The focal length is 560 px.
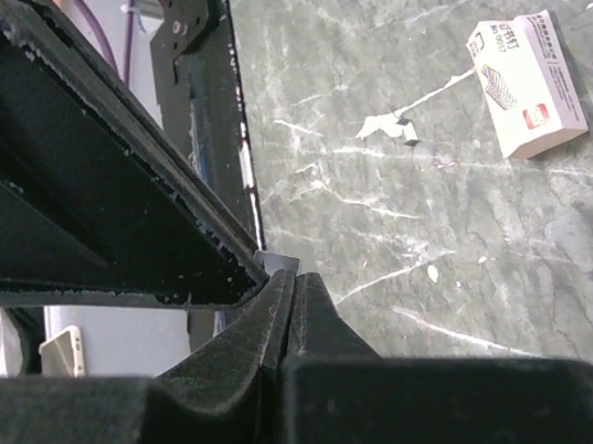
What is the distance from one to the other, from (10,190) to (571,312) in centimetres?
19.9

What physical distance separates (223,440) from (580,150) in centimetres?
20.7

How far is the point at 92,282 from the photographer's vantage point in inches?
4.80

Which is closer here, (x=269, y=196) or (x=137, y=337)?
(x=269, y=196)

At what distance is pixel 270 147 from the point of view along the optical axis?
37.5cm

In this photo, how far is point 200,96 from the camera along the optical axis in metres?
0.444

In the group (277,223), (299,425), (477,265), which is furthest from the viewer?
(277,223)

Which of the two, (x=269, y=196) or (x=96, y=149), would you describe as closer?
(x=96, y=149)

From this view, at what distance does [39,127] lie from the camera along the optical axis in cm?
10.8

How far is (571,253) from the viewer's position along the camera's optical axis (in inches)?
8.43

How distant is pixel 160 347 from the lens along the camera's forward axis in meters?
0.501

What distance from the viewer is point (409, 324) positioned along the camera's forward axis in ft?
0.918

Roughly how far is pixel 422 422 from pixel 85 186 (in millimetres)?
98

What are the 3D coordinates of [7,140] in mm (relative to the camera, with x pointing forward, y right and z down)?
(108, -55, -16)

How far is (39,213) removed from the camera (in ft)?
0.361

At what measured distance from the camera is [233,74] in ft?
1.351

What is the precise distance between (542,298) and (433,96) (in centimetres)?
10.8

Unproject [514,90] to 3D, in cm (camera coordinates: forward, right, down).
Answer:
(21.0, 8.4, -5.1)

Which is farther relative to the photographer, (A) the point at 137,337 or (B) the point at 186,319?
(A) the point at 137,337

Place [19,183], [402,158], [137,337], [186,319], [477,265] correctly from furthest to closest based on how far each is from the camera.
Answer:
[137,337]
[186,319]
[402,158]
[477,265]
[19,183]

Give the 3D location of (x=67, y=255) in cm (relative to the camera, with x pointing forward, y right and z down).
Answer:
(11.8, -4.8, 0.7)

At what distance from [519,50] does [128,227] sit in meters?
0.166
